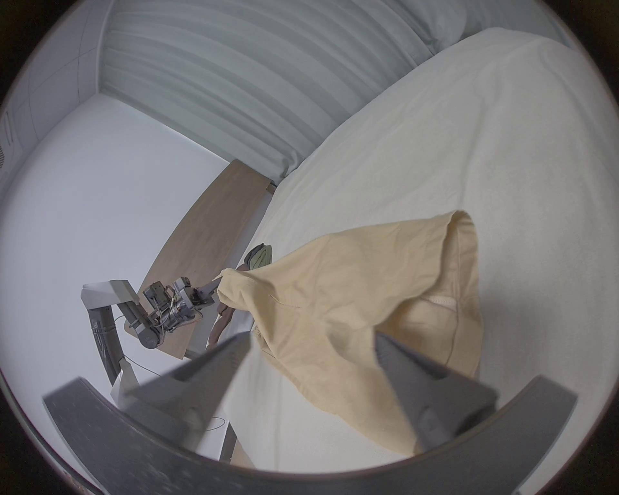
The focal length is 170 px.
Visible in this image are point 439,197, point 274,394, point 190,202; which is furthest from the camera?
point 190,202

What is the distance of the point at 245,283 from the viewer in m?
0.303

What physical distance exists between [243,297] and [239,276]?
6.1 cm

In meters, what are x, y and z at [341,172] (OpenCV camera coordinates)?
(0.102, -0.228, 0.479)

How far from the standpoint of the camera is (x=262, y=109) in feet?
3.070

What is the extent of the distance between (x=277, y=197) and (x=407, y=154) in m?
0.988

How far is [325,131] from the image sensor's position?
1008 mm

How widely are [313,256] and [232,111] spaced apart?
53.25 inches

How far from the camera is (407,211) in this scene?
211 millimetres

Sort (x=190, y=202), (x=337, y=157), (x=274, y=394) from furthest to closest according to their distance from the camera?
(x=190, y=202), (x=337, y=157), (x=274, y=394)

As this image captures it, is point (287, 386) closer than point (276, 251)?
Yes

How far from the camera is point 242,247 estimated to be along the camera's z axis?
116.0cm

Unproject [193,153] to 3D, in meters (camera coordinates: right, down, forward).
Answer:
(-1.006, -0.823, 1.155)

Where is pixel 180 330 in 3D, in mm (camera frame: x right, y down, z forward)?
(-731, 471, 746)

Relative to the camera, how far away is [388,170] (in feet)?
0.969

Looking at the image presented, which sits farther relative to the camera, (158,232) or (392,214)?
(158,232)

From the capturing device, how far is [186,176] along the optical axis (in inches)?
43.00

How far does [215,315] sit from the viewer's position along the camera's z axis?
34.85 inches

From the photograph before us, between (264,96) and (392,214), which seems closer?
(392,214)

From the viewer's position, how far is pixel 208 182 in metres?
1.196

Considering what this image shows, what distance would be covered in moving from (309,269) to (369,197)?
7.02 inches

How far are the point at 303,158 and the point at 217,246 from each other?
917 millimetres

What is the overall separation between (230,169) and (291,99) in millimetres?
741
